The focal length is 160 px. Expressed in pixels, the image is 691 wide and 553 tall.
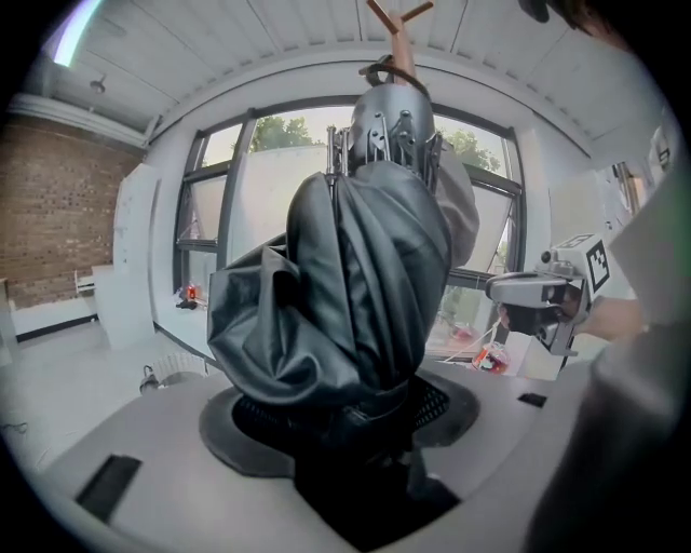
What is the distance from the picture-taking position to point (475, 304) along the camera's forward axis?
1.242m

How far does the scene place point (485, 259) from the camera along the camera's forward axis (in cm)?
116.9

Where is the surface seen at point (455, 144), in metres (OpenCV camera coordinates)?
(0.977, -1.157, 1.018)

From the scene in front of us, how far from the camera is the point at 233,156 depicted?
1.205m

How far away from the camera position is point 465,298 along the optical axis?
1.253m

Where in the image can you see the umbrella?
(363, 291)

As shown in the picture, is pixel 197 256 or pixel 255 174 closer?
pixel 255 174

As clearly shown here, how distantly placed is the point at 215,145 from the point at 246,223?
4.448 feet

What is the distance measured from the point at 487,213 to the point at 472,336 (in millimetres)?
1154

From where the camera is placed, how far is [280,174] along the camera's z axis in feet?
4.120

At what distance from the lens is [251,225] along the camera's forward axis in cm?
135.6

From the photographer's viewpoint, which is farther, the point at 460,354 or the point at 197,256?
the point at 197,256

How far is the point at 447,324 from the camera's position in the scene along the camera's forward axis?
4.337 ft

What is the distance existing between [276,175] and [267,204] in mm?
280

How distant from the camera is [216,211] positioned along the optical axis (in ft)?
4.837

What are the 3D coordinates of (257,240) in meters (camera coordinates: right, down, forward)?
(-0.774, -0.330, 1.362)

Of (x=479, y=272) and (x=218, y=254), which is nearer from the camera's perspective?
(x=479, y=272)

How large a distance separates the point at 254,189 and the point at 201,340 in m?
1.491
